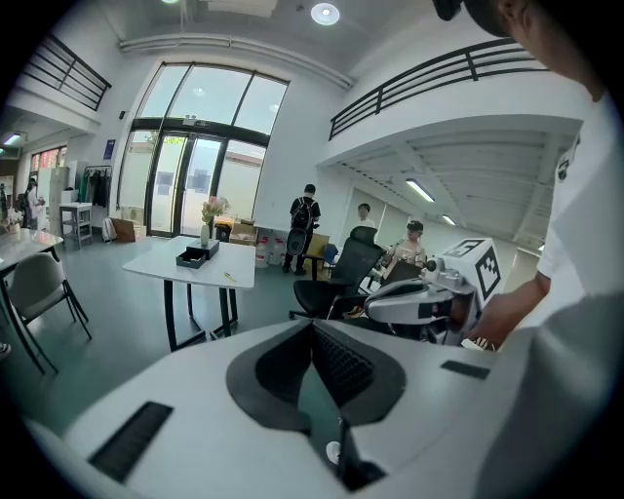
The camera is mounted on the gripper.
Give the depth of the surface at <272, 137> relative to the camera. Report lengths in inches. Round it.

Approximately 111 inches.

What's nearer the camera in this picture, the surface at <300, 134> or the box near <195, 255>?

The box near <195, 255>.

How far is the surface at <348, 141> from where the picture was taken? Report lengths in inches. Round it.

Approximately 87 inches.

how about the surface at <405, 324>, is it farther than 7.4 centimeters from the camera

Yes.

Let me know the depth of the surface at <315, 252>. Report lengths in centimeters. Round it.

Approximately 374 centimeters.

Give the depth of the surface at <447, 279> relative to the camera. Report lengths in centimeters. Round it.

Approximately 15 centimeters.

